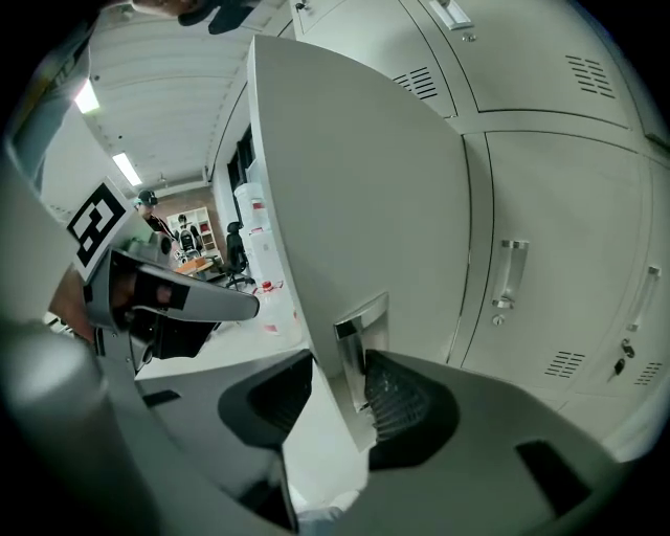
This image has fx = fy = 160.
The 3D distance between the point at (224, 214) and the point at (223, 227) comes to 0.61 m.
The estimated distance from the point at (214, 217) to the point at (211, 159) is 1.39 m.
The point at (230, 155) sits 2.31 m from the camera.
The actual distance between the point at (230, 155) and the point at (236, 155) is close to 0.13 m.
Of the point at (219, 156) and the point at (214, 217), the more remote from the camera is the point at (214, 217).
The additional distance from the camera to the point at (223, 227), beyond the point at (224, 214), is 0.45 m.
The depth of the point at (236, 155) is 2.32 m.
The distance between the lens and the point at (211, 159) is 2.36 m.
